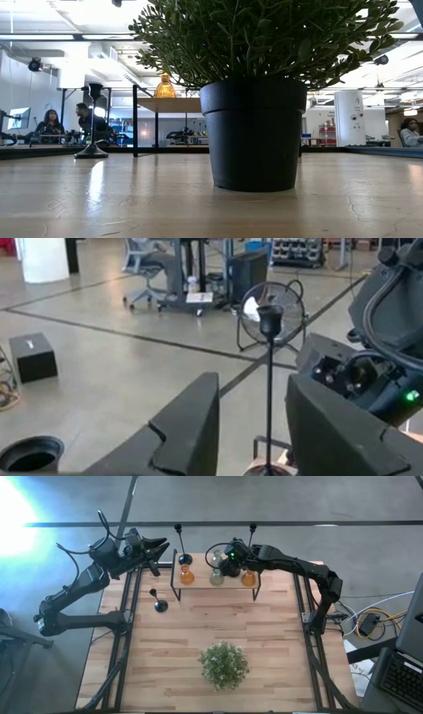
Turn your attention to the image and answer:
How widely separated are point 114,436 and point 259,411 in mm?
866

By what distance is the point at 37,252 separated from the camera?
5276 millimetres

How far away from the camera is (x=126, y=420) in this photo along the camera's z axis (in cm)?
249.7

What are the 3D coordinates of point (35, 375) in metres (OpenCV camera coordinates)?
(-1.267, 0.123, 3.017)

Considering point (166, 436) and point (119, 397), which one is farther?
point (119, 397)

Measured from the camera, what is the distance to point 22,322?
4.128 meters

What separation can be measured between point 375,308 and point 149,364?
295.2 centimetres

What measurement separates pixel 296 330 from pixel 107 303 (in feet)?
7.589

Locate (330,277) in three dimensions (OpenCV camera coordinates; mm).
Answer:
(1557, -1038, 5315)

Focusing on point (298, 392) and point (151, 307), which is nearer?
point (298, 392)

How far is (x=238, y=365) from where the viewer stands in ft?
10.291

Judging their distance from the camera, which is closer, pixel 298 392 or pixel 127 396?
pixel 298 392

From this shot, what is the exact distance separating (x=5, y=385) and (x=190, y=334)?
1.571 m

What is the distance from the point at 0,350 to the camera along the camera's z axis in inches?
130.72

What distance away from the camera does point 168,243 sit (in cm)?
417.8

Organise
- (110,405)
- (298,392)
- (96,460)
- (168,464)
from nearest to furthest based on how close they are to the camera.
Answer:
1. (168,464)
2. (298,392)
3. (96,460)
4. (110,405)

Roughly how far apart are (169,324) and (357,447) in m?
3.987

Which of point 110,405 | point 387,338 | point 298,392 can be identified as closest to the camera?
point 298,392

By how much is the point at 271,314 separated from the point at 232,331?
11.124 ft

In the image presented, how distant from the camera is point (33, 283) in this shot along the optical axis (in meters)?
5.456

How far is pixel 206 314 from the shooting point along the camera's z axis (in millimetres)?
4271

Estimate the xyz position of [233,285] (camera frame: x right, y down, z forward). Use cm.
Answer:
(23.1, -74.8, 426.0)

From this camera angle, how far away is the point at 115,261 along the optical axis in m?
6.015
